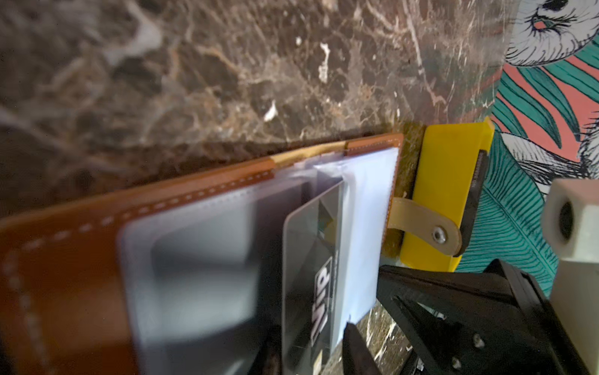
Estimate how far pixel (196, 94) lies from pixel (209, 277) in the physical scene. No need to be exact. about 4 cm
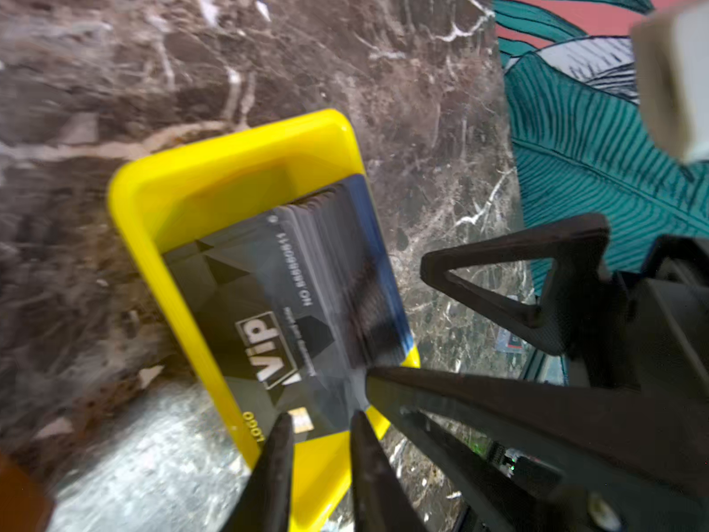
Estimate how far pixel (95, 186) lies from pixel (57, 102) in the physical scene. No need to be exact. about 3 cm
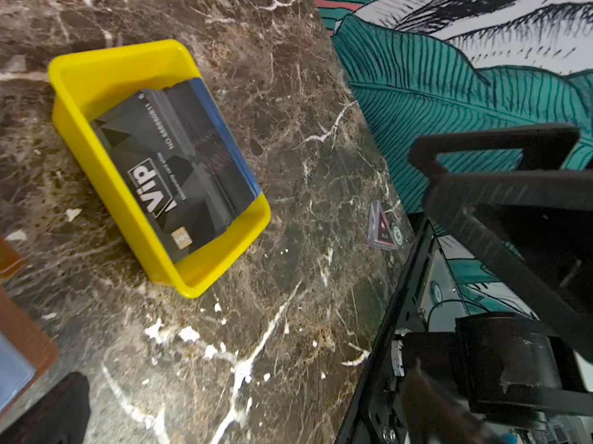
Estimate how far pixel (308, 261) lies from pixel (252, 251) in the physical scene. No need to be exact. about 8 cm
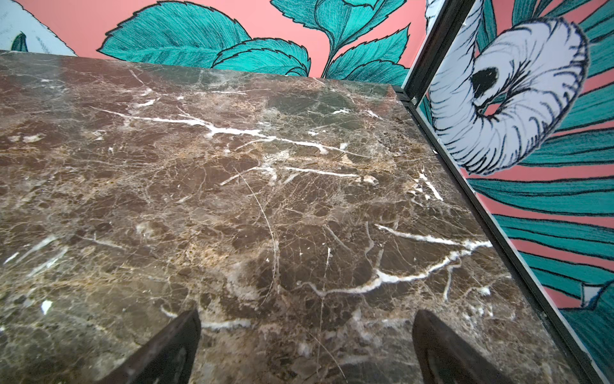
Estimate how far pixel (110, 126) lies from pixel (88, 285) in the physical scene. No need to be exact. about 17 cm
